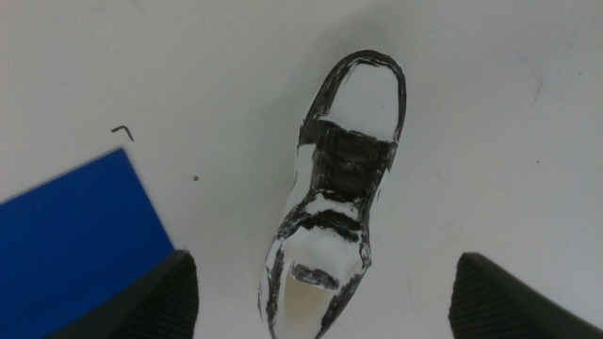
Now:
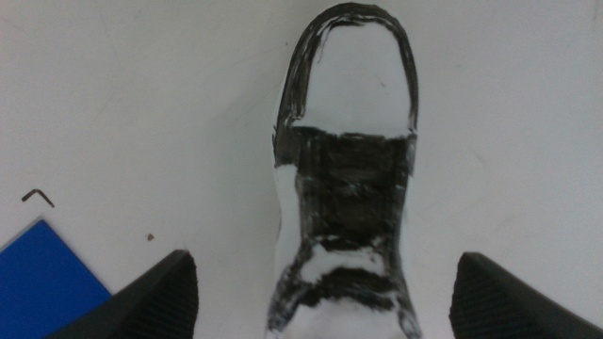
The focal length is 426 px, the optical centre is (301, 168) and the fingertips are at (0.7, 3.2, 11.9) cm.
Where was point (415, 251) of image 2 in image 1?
[380, 232]
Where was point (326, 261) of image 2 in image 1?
[322, 204]
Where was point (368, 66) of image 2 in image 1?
[376, 93]
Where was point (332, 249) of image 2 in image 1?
[328, 198]
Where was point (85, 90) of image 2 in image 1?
[178, 66]
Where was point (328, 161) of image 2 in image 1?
[337, 145]
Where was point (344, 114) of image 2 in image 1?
[354, 119]
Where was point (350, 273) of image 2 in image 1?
[336, 215]
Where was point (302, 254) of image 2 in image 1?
[308, 197]
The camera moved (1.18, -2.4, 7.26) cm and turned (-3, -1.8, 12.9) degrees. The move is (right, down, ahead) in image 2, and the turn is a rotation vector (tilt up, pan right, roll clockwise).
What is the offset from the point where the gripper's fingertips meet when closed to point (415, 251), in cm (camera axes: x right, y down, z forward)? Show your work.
In image 1: (380, 232)
Lens distortion: small
Without the rotation = (380, 232) rotated by (3, 1.8, -12.9) degrees = (403, 189)
Shift in y = 189 − 251 = -62 px
Pixels from centre = 189 − 168 = 21 px
Depth = (focal length × move down − pixels from centre × move ahead) ÷ shift = (426 × (-2.4) − 21 × 7.26) ÷ (-62) = (-1022.4 − 152.46) ÷ (-62) = -1174.86 ÷ (-62) = 18.9 cm
Right of the camera = (x − centre x) × depth ÷ focal length = (415 − 301) × 18.9 ÷ 426 = 5.1 cm
Down from the camera = (y − centre y) × depth ÷ focal length = (251 − 168) × 18.9 ÷ 426 = 3.7 cm
From the fingertips = (right, down, depth) − fingertips = (5.1, 3.7, 18.9) − (0.7, 3.2, 11.9) = (4.4, 0.5, 7.0) cm
Is that point where the fingertips would close? no
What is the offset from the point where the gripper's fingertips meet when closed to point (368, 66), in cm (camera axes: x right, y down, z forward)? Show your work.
In image 1: (376, 93)
Lens distortion: small
Without the rotation = (376, 93) rotated by (3, 1.8, -12.9) degrees = (369, 53)
Shift in y = 53 − 66 = -13 px
Pixels from centre = 53 − 168 = -115 px
Depth = (focal length × move down − pixels from centre × move ahead) ÷ shift = (426 × (-2.4) − (-115) × 7.26) ÷ (-13) = (-1022.4 − (-834.9)) ÷ (-13) = -187.5 ÷ (-13) = 14.4 cm
Right of the camera = (x − centre x) × depth ÷ focal length = (368 − 301) × 14.4 ÷ 426 = 2.3 cm
Down from the camera = (y − centre y) × depth ÷ focal length = (66 − 168) × 14.4 ÷ 426 = -3.4 cm
From the fingertips = (right, down, depth) − fingertips = (2.3, -3.4, 14.4) − (0.7, 3.2, 11.9) = (1.6, -6.6, 2.5) cm
Is that point where the fingertips would close? no
